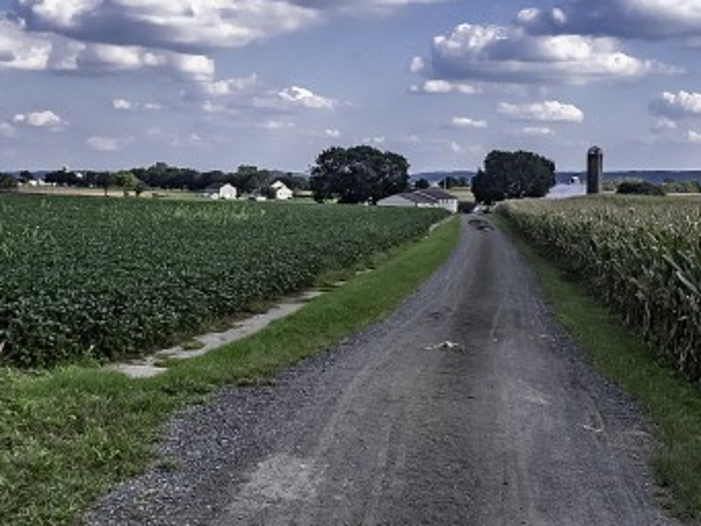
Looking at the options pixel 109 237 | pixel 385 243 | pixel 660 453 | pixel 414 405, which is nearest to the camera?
pixel 660 453

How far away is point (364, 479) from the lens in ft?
31.0

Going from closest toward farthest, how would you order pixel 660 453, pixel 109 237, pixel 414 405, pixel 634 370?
pixel 660 453
pixel 414 405
pixel 634 370
pixel 109 237

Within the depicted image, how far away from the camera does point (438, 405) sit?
1281cm

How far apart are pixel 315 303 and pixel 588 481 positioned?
651 inches

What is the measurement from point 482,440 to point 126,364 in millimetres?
7281

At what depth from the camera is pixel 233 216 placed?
63.9m

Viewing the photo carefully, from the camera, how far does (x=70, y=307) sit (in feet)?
53.5

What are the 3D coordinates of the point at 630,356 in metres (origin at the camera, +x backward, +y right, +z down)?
(-17.97, 4.89, 1.64)

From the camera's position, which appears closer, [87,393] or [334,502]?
[334,502]

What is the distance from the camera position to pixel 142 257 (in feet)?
86.4

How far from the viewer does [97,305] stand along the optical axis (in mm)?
16957

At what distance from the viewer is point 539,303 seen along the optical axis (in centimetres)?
2728

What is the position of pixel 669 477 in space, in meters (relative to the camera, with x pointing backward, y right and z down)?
(-9.65, 2.98, 2.01)

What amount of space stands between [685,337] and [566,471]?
7.61m

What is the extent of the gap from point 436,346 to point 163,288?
5.45 metres

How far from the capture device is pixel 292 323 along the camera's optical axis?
21603 mm

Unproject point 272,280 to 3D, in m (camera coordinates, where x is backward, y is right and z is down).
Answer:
(-27.17, -1.98, 0.44)

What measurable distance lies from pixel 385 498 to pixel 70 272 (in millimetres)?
13024

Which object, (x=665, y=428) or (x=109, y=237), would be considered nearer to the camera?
(x=665, y=428)

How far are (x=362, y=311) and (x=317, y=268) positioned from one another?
429 inches

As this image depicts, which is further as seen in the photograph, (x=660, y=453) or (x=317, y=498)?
(x=660, y=453)

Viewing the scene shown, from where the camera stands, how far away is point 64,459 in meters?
9.95
